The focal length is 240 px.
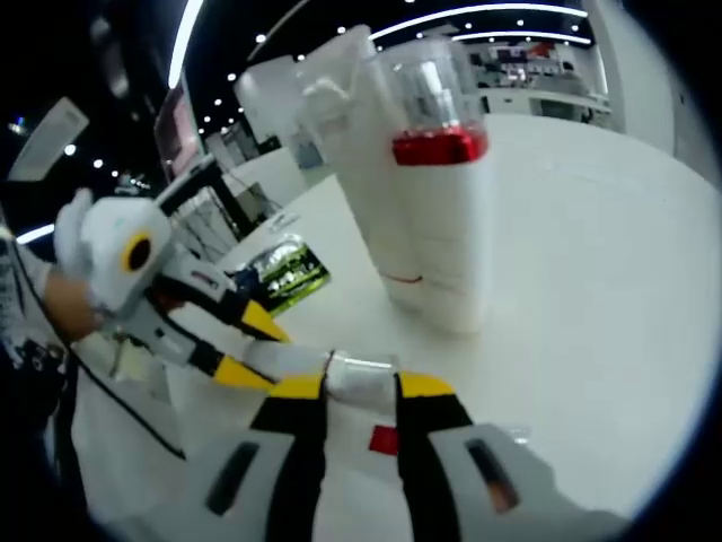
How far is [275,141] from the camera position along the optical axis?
11.529 ft

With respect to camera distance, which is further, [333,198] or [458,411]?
[333,198]

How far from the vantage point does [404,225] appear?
128mm

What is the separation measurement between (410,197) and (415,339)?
0.104 m

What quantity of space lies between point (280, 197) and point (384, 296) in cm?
197.3

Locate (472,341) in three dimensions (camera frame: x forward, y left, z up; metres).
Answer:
(0.144, -0.076, -0.049)

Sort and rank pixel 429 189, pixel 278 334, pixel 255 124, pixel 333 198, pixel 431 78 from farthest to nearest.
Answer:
pixel 255 124 > pixel 333 198 > pixel 278 334 > pixel 429 189 > pixel 431 78

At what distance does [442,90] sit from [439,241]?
0.218ft

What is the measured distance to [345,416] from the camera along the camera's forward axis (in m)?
0.135

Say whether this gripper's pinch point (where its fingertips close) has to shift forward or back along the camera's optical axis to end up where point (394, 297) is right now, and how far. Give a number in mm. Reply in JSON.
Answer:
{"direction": "forward", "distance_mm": 61}

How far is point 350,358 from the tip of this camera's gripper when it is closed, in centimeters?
1.9

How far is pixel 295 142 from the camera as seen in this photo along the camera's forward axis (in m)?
3.559

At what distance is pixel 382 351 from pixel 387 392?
47mm

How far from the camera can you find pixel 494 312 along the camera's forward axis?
0.153 meters

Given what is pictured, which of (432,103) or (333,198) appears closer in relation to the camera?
(432,103)

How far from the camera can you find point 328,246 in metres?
0.295

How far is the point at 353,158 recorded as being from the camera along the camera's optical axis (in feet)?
0.379

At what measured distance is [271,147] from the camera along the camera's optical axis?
11.756ft

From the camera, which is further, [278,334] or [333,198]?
[333,198]

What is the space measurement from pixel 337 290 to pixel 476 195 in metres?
0.170

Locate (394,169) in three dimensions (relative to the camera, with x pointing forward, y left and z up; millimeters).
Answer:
(103, -15, 47)

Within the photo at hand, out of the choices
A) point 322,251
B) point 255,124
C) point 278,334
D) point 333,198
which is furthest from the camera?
point 255,124

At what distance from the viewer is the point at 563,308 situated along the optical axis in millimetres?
127

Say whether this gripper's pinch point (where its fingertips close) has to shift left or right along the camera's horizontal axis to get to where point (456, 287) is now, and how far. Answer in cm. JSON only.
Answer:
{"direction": "right", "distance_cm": 3.9}

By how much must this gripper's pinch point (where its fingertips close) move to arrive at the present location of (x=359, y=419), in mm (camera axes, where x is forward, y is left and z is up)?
(3, 13, -41)

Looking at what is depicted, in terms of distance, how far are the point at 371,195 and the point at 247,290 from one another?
9.01 inches

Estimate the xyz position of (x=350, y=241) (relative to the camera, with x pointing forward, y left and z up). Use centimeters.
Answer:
(28.7, 1.4, 3.5)
